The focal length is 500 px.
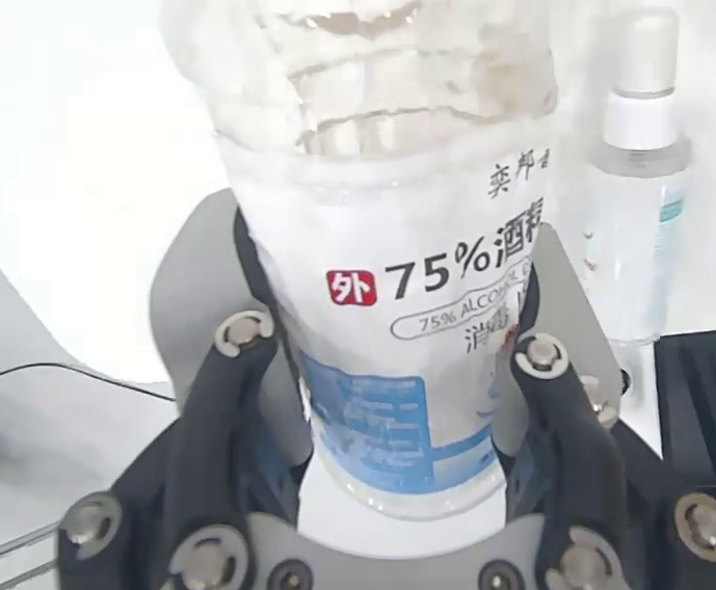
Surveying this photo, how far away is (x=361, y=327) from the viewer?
0.284 feet

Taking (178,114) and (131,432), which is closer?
(178,114)

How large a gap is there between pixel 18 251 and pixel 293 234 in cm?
29.5

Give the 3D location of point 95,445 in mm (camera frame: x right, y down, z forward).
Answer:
(-778, 442, 1569)

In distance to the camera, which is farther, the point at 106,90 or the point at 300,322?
the point at 106,90

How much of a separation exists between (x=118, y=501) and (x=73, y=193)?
239mm

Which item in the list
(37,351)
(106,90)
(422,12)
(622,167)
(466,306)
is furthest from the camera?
(37,351)

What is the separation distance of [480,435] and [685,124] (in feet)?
0.55

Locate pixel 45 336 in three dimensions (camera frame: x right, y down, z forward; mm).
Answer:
(-804, 104, 1339)

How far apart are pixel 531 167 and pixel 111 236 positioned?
0.865ft

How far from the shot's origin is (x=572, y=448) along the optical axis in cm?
7.5

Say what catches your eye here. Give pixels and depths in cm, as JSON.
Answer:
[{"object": "bottle", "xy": [365, 96], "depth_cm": 6.3}]

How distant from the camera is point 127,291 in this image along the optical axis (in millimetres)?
307

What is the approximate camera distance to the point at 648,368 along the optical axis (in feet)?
1.99

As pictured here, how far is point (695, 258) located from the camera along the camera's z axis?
227mm

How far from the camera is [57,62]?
0.725 feet

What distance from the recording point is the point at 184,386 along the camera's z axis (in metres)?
0.10

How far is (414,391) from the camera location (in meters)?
0.10
